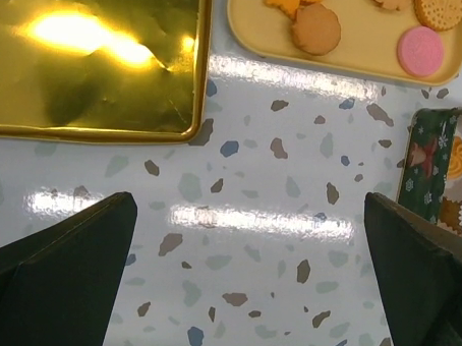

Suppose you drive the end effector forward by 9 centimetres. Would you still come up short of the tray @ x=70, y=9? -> Yes
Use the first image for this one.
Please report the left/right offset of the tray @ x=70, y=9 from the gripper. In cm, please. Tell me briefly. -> Probably 13.2 centimetres left.
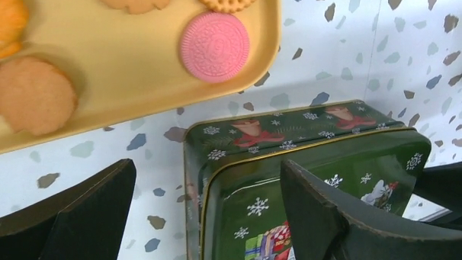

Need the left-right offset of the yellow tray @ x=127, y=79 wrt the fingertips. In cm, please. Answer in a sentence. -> That's 4.9 centimetres left.
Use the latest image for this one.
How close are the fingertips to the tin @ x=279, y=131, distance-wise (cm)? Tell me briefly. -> 7.5 centimetres, roughly.
